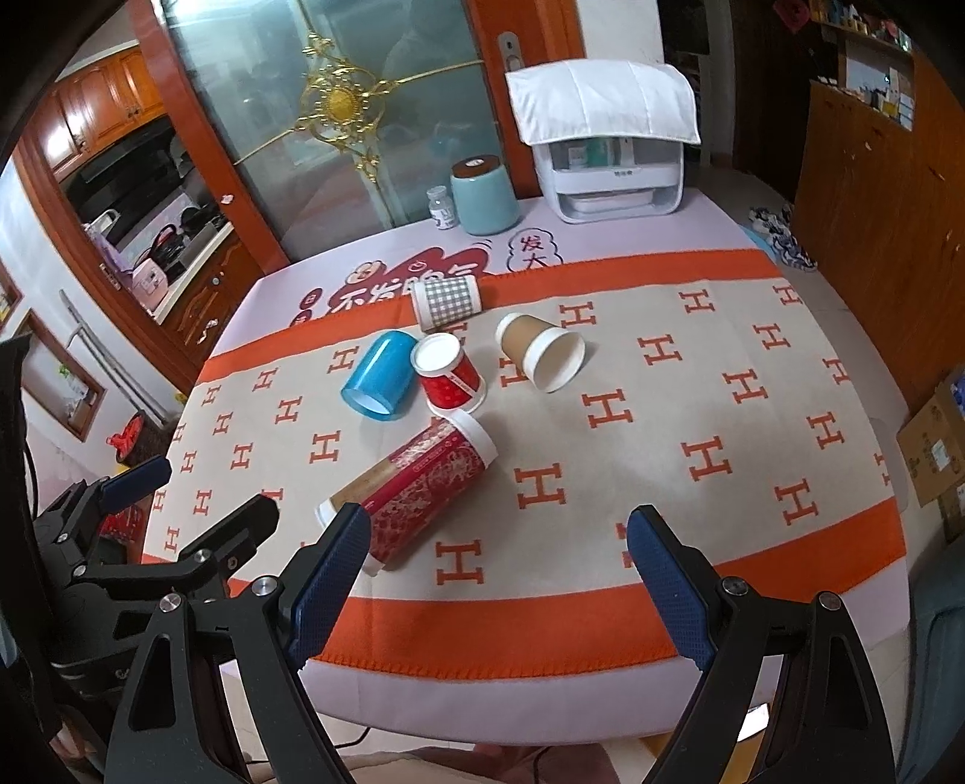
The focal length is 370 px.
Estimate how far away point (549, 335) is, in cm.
37.9
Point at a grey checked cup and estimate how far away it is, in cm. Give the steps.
Location: (448, 302)
Opposite edges: (413, 308), (479, 292)
Apparent size = √((479 - 413)² + (308 - 292)²) = 68 px
Actual size ≈ 9.2 cm
Distance = focal length × actual size / apparent size = 370 × 9.2 / 68 = 50.1 cm
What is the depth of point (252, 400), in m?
0.545
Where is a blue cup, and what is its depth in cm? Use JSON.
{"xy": [380, 377], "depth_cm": 42.1}
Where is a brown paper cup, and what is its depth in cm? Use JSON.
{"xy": [540, 350], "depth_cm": 37.3}
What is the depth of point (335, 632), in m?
0.316
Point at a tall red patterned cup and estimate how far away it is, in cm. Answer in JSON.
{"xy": [417, 486], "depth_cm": 31.9}
